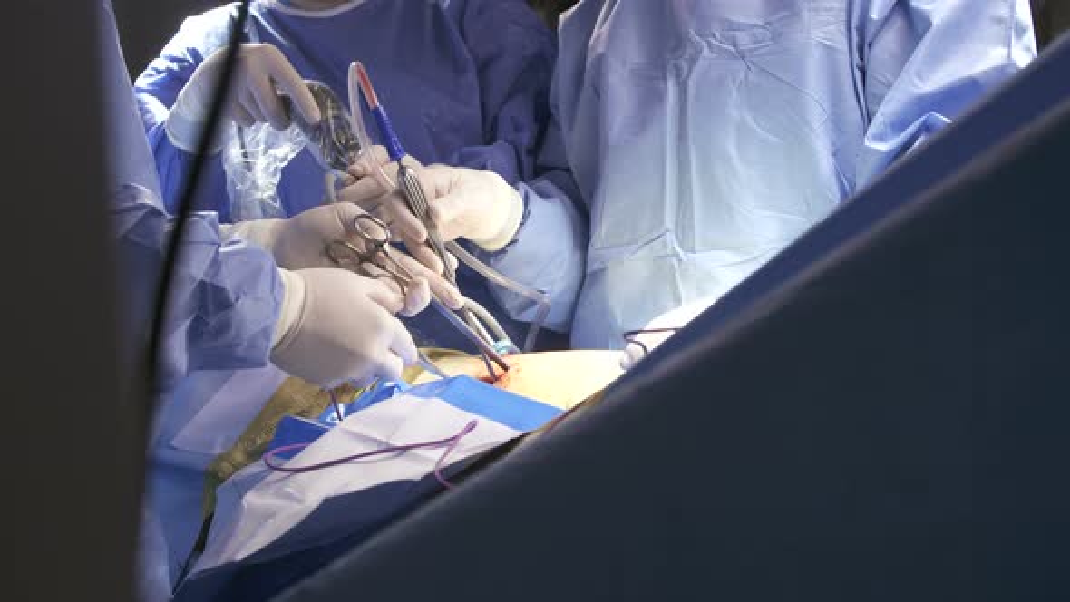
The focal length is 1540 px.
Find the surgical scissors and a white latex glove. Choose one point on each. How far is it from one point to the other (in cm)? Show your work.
Surgical scissors: pixel (392, 269), depth ≈ 146.6 cm
White latex glove: pixel (321, 233), depth ≈ 147.4 cm
Gap across the image ≈ 7.7 cm
Depth gap = 147.4 - 146.6 = 0.8 cm
Total distance = sqrt(gap across the image^2 + depth gap^2) = sqrt(7.7^2 + 0.8^2) = 7.7 cm
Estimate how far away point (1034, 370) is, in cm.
84.6
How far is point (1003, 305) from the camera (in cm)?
84.1
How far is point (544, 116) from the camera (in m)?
1.937
